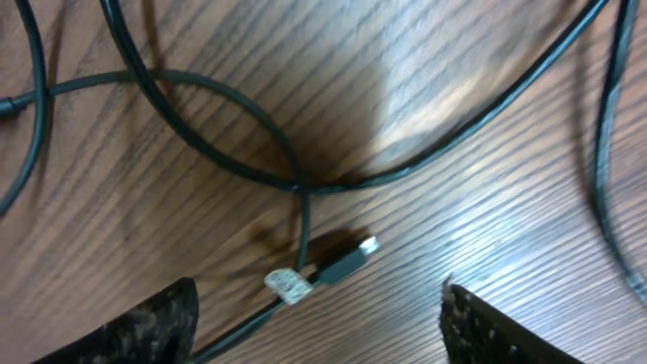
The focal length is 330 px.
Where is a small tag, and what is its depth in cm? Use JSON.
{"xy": [286, 282], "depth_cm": 13.9}
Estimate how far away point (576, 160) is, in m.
0.130
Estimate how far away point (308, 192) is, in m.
0.136
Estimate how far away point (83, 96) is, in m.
0.128
